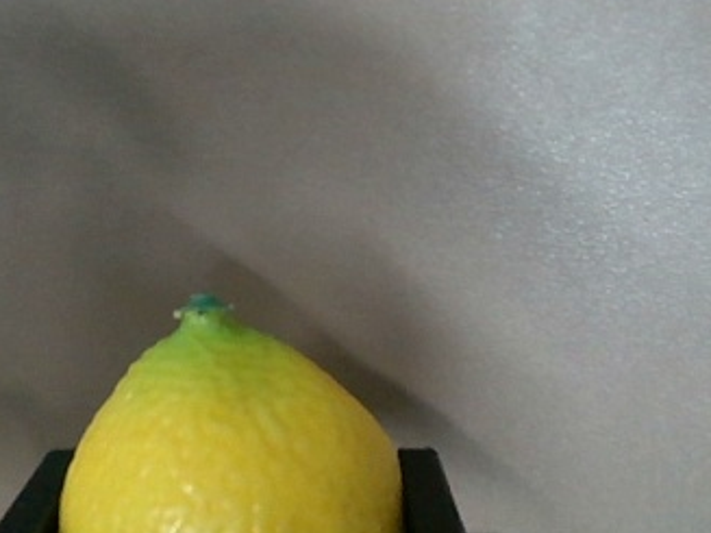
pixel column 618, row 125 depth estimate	167 mm
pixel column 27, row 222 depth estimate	175 mm
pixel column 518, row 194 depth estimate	171 mm
